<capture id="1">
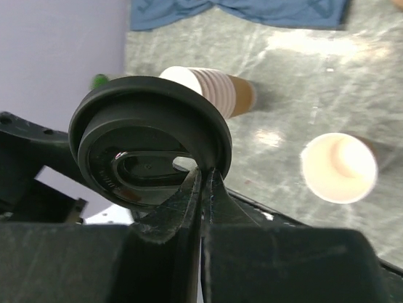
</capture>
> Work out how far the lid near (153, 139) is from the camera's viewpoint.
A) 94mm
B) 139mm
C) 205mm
B)
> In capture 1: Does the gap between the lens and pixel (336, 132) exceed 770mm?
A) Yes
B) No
B)
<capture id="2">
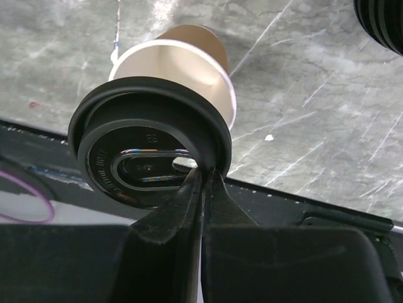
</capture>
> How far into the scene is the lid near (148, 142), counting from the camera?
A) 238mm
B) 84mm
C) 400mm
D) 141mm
D)
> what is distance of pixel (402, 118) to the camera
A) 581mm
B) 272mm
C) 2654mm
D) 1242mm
B)
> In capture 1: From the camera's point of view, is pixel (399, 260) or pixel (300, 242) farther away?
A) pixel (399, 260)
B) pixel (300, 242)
A)
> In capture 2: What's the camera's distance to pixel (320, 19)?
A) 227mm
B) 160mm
A)
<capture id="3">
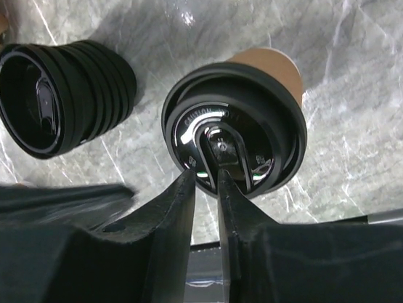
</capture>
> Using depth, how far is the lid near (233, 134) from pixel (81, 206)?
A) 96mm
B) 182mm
A)
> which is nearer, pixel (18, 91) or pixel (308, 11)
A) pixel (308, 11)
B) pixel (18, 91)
A)
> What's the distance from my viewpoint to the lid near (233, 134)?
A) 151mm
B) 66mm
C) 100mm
A)
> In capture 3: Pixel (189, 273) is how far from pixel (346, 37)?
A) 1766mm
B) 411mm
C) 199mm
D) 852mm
B)
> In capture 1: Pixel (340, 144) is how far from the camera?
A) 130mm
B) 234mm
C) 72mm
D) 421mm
D)
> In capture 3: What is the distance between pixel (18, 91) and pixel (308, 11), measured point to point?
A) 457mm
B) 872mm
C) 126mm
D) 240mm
D)
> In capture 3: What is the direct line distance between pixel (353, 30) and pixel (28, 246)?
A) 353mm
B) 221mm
B)
